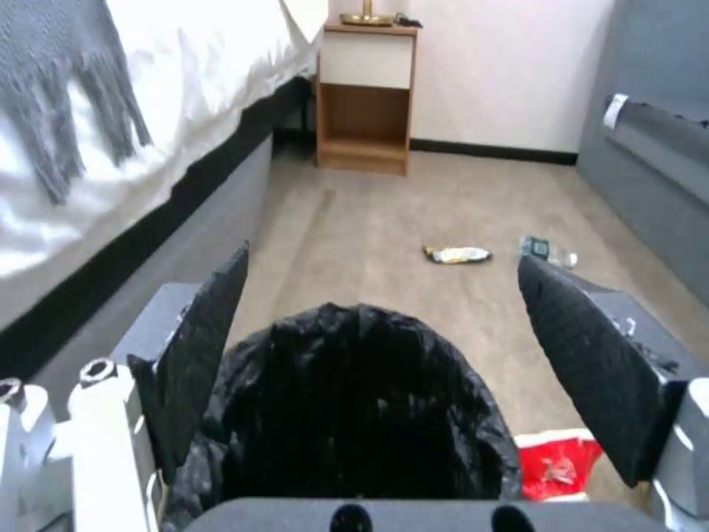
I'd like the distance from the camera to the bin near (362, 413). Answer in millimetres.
424 mm.
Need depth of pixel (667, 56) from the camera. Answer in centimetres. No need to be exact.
138 cm.
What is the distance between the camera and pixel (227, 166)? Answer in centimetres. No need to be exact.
93 cm.
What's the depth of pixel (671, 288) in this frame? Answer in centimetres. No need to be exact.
100 cm.
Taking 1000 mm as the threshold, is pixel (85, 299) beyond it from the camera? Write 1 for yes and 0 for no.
0
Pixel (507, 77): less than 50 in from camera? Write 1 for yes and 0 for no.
0
